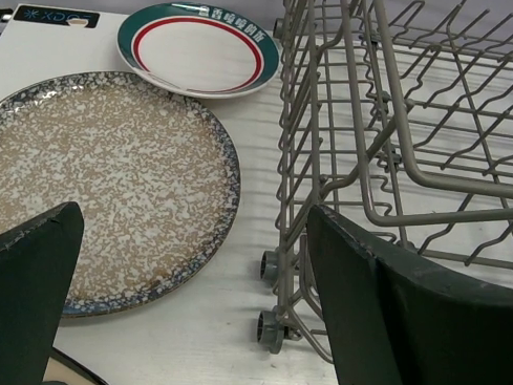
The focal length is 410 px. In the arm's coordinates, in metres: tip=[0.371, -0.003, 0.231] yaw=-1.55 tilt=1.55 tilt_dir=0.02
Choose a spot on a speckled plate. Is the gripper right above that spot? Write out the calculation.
Speckled plate: at (108, 142)
Going straight down, the gripper lands at: (170, 358)
Offset right in the image ≈ -0.077 m
Offset up in the image ≈ 0.205 m
Image right, in the arm's axes = (cos(yaw), sin(yaw)) = (cos(-1.55), sin(-1.55)) = (0.021, -1.000)
Image up, in the arm's axes = (-sin(yaw), cos(yaw)) = (1.000, 0.021)
Move = offset right × image right + offset up × image up = -0.077 × (0.021, -1.000) + 0.205 × (1.000, 0.021) = (0.203, 0.081) m
New position = tip + move = (0.371, -0.003) + (0.203, 0.081) = (0.574, 0.078) m
Length of the move = √(0.203² + 0.081²) = 0.219 m
Lined up (within 0.02 m)? 0.219 ≥ 0.02, so no
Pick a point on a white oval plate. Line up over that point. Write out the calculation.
White oval plate: at (195, 49)
Going straight down, the gripper lands at: (170, 358)
Offset right in the image ≈ 0.010 m
Offset up in the image ≈ 0.361 m
Image right, in the arm's axes = (cos(yaw), sin(yaw)) = (cos(-1.55), sin(-1.55)) = (0.021, -1.000)
Image up, in the arm's axes = (-sin(yaw), cos(yaw)) = (1.000, 0.021)
Move = offset right × image right + offset up × image up = 0.010 × (0.021, -1.000) + 0.361 × (1.000, 0.021) = (0.361, -0.002) m
New position = tip + move = (0.371, -0.003) + (0.361, -0.002) = (0.732, -0.005) m
Length of the move = √(0.361² + (-0.002)²) = 0.361 m
Lined up before moving (within 0.02 m)? 0.361 ≥ 0.02, so no
